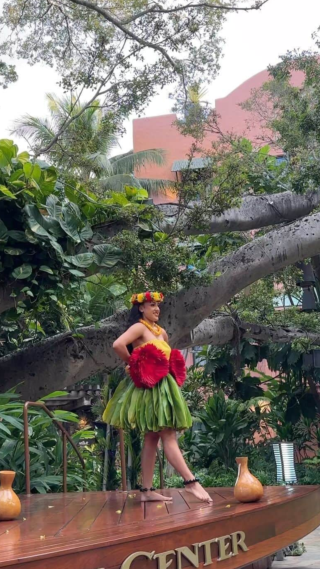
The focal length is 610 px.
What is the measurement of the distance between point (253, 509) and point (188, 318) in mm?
3478

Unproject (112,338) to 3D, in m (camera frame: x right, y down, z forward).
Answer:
(-0.51, 0.58, 6.54)

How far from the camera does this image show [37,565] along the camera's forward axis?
7.19 ft

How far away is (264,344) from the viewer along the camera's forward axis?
1162 cm

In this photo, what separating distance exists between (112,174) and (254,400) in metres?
8.61

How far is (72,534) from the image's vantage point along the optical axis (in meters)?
2.62

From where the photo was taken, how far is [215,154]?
7.45 m

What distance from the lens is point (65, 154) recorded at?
7.94 metres

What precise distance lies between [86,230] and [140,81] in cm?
406

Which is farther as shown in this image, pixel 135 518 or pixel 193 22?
pixel 193 22

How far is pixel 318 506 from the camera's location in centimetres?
453

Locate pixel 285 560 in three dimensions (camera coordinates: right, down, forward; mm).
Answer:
(1067, 2352, 5210)

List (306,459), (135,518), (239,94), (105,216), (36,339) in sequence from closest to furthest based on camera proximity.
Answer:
1. (135,518)
2. (105,216)
3. (36,339)
4. (306,459)
5. (239,94)

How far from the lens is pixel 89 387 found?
1280 centimetres

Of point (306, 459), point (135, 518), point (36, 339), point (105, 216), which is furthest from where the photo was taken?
point (306, 459)

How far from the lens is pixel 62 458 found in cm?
572

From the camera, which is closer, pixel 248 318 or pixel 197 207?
pixel 197 207

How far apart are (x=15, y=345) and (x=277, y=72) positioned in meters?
4.85

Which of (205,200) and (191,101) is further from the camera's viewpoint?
(191,101)

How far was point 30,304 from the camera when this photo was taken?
610 centimetres

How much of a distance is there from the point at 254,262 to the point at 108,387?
11.4 ft

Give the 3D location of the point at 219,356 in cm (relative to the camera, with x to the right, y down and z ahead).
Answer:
(120, 145, 1234)

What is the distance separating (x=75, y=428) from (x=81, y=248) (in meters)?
10.2
